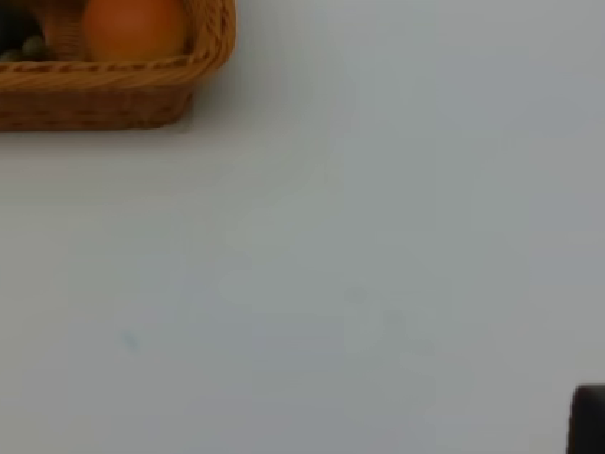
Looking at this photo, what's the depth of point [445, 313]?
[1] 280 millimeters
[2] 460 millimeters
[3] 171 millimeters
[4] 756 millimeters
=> [2] 460 millimeters
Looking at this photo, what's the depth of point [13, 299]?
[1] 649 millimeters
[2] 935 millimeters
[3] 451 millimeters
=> [3] 451 millimeters
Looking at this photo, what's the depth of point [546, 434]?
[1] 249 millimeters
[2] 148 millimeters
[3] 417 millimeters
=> [3] 417 millimeters
